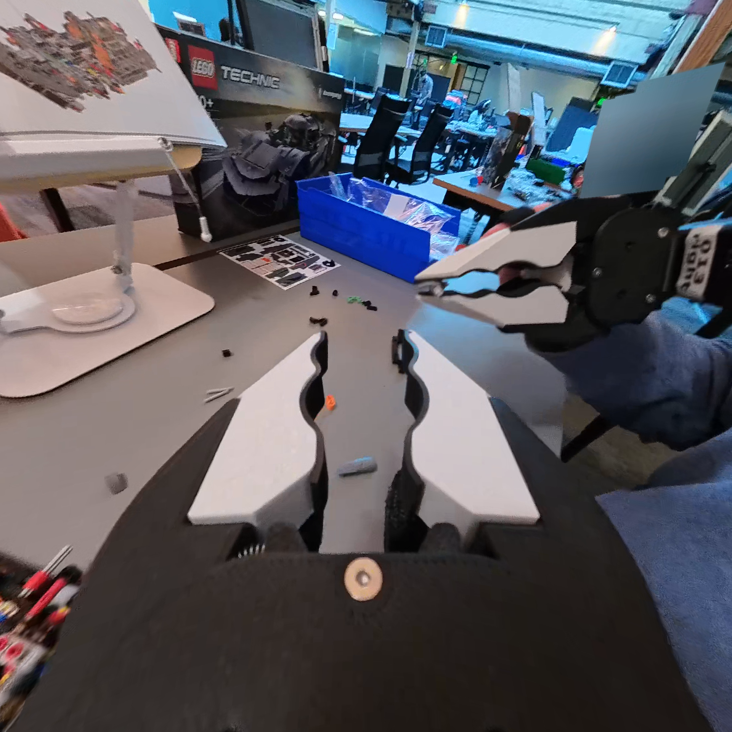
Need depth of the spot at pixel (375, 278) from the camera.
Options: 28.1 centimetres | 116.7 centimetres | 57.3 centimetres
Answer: 57.3 centimetres
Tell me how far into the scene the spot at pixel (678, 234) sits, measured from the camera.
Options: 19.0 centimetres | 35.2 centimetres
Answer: 19.0 centimetres
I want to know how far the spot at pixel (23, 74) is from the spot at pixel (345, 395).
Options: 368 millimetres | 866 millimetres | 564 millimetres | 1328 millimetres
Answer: 368 millimetres
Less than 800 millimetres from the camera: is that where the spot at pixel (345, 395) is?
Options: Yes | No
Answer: Yes
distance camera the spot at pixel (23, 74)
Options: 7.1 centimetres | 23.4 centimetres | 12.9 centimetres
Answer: 23.4 centimetres
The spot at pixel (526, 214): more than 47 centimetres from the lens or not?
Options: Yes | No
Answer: No
